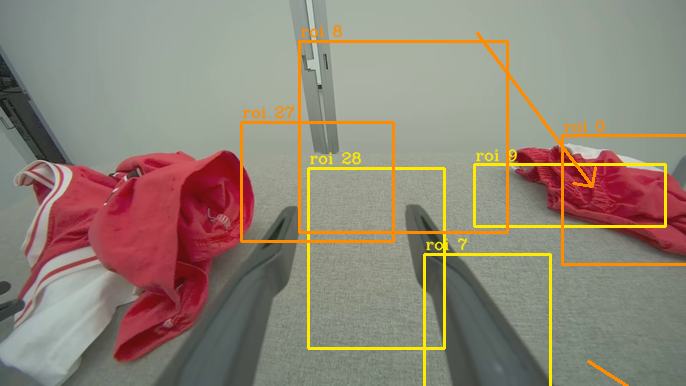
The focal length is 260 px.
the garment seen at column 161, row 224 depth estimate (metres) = 0.182
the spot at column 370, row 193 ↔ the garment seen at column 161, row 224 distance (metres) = 0.220
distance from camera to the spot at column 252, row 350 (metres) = 0.065
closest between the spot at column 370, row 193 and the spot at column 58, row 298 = spot at column 58, row 298
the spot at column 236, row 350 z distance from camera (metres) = 0.057
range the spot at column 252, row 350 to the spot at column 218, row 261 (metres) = 0.214
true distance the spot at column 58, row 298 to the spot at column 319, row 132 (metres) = 0.642
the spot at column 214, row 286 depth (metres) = 0.229
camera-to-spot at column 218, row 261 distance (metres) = 0.254
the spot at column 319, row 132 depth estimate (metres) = 0.763
